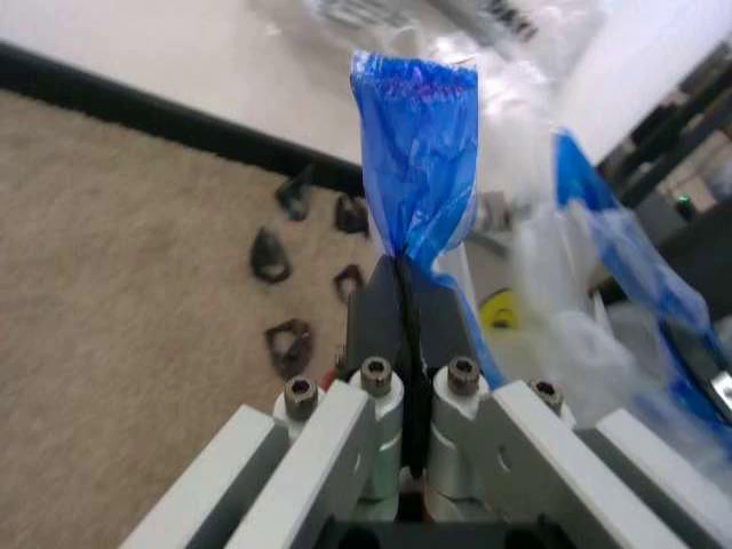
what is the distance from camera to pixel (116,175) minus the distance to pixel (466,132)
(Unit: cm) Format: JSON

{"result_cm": 31.9}

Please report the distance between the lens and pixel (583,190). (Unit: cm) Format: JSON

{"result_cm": 28.3}

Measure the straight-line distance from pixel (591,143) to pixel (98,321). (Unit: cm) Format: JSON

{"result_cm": 78.5}

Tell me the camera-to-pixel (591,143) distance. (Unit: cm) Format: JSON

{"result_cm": 67.7}

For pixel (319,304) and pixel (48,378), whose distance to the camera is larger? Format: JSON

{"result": "pixel (319,304)"}

